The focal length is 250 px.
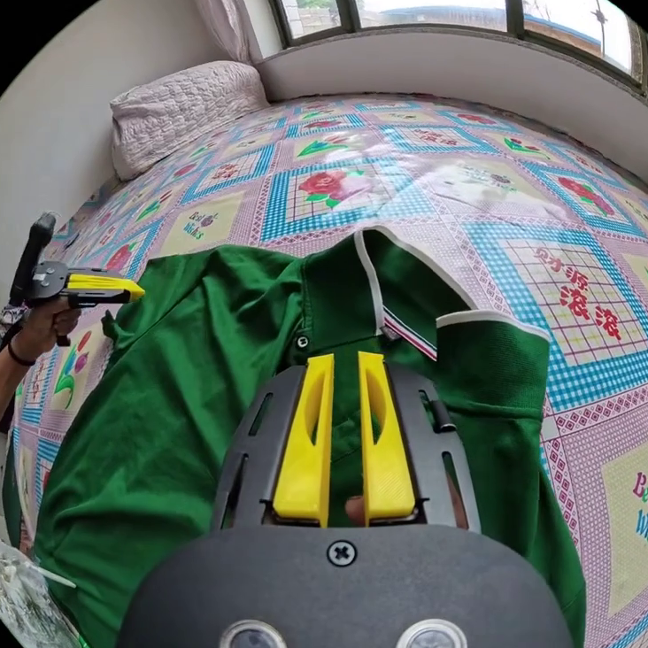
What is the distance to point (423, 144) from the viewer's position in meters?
0.461

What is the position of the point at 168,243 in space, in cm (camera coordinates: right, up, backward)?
(-30.1, 16.4, -43.0)

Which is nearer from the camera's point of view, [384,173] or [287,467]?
[287,467]

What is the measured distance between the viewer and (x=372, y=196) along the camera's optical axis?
35.1cm

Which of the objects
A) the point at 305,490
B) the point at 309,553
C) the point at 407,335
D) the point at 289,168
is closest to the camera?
the point at 309,553

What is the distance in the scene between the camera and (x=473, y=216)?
0.940 ft

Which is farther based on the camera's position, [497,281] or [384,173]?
[384,173]

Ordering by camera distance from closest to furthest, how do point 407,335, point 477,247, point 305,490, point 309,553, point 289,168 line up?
point 309,553 → point 305,490 → point 407,335 → point 477,247 → point 289,168

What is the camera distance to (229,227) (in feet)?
1.285

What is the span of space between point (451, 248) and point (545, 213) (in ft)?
0.697

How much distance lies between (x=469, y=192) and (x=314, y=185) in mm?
255

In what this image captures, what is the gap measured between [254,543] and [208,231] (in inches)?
18.15

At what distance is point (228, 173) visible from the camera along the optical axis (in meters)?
0.573

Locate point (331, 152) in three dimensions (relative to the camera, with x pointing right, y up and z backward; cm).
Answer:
(0.8, 38.6, -49.9)

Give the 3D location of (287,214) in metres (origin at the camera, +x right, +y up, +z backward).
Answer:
(-0.058, 0.168, -0.370)

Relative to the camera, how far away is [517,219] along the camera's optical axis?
272 mm

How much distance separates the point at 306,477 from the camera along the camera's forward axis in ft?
0.204

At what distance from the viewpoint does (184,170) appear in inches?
30.40

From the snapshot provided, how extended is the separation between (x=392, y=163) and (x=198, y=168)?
2.140 feet

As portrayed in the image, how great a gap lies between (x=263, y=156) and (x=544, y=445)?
0.788 meters

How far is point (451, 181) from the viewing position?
1.136 feet

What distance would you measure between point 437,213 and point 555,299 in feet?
0.603

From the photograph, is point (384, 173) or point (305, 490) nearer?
point (305, 490)
